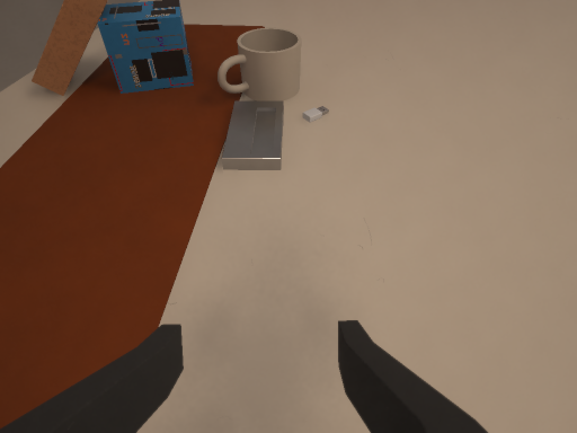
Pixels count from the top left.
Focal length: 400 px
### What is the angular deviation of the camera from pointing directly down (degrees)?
about 45 deg

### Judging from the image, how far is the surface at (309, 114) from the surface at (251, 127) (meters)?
about 0.078 m

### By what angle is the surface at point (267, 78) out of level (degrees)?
about 88 deg

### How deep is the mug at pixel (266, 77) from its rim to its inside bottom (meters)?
about 0.057 m

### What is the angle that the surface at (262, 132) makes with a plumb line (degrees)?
about 90 deg

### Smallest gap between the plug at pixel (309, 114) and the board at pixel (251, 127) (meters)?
about 0.023 m

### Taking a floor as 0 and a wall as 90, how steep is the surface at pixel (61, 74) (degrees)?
about 90 deg

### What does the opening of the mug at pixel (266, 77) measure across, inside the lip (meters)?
about 0.071 m

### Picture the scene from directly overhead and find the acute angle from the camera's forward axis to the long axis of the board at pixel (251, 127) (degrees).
about 2 deg

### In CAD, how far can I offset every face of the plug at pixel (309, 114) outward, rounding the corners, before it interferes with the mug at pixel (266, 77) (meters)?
about 0.044 m

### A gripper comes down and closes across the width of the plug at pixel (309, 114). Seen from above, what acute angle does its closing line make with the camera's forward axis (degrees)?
about 37 deg

